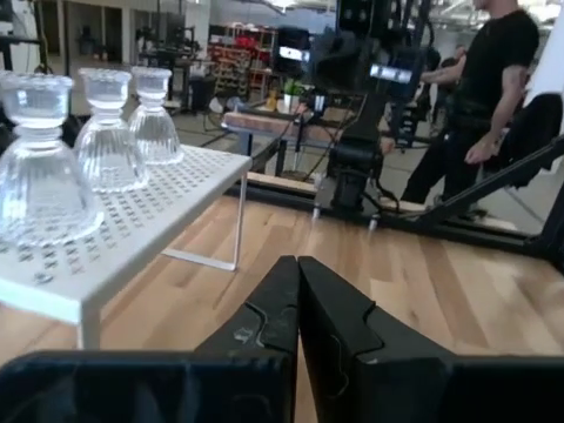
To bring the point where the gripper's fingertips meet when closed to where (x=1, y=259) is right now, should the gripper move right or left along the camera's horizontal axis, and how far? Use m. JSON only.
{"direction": "left", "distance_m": 0.157}

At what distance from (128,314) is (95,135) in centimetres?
20.1

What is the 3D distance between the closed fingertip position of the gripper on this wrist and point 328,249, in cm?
52.5

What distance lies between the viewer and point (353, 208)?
76.1cm

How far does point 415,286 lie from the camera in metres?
0.563

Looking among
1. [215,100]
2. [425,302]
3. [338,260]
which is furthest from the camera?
[215,100]

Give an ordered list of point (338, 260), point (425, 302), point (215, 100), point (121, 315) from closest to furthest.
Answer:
1. point (121, 315)
2. point (425, 302)
3. point (338, 260)
4. point (215, 100)

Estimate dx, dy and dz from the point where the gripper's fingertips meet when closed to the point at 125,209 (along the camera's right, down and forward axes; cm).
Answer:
(-12.4, -2.1, 17.4)

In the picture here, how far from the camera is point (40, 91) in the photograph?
0.689 ft

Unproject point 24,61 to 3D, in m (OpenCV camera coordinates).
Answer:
(-2.550, -1.482, 3.614)

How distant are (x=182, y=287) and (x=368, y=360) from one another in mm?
442

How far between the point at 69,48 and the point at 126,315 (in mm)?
5025

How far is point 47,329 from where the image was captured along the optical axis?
14.30 inches

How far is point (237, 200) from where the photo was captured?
775 millimetres

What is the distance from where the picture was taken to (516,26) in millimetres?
1629

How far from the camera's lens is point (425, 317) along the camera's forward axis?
0.490 metres

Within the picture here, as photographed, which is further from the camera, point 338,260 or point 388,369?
point 338,260

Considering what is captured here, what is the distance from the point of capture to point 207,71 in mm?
4805

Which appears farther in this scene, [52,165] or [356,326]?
[52,165]

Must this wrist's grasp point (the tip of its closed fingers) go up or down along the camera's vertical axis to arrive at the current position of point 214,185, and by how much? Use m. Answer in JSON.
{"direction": "up", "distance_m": 0.046}

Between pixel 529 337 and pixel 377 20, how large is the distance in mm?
431

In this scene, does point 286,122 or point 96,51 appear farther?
point 96,51

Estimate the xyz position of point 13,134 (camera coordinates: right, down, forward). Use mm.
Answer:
(-250, -72, 340)

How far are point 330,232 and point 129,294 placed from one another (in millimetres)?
377

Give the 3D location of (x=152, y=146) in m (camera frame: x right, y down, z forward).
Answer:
(-0.136, -0.068, 0.393)

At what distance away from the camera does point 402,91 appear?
448 millimetres

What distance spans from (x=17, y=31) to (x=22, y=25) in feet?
0.266
